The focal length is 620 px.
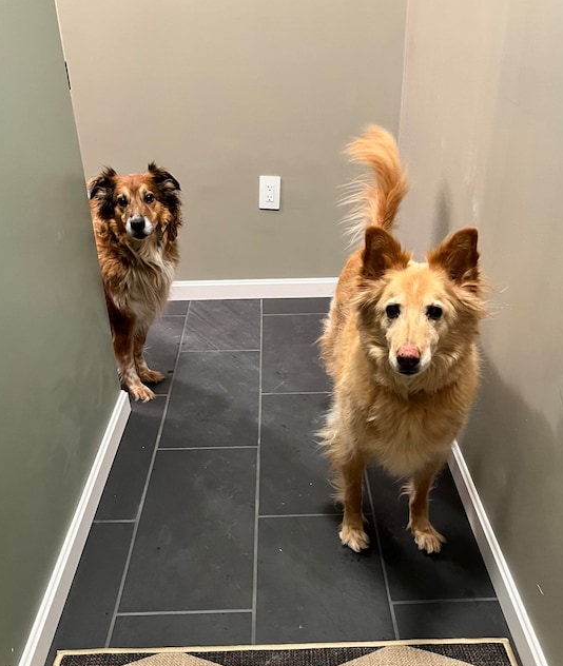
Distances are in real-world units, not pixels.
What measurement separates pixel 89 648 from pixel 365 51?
7.46 feet

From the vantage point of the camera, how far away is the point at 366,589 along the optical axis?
1.58 m

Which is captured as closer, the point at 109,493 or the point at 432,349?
the point at 432,349

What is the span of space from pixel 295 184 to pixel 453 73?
1039mm

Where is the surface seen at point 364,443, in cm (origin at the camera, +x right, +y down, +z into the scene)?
(21, 27, 153)

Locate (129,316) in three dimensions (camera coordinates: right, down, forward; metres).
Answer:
(-0.55, -0.06, 2.26)

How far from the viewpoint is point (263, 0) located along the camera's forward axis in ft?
7.87

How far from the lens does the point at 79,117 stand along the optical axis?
8.51 feet

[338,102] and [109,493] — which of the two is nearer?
[109,493]

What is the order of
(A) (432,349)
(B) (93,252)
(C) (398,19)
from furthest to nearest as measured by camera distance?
(C) (398,19)
(B) (93,252)
(A) (432,349)

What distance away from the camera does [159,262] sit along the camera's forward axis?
2267 millimetres

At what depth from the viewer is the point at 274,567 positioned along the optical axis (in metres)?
1.65

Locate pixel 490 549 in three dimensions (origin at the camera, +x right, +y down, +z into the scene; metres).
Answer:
(0.54, 0.56, 1.59)

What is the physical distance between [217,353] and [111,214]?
73 centimetres

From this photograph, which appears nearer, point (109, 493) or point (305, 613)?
point (305, 613)

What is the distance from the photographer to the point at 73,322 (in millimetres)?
1709

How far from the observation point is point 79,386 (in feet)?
5.78

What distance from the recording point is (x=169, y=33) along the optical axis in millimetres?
2441

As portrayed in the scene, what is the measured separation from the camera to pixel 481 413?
1679 mm

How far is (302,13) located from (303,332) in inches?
50.5

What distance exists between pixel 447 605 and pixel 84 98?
228cm

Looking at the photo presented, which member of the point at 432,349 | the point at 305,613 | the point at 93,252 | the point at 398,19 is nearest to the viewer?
the point at 432,349

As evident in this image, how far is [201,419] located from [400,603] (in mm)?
941
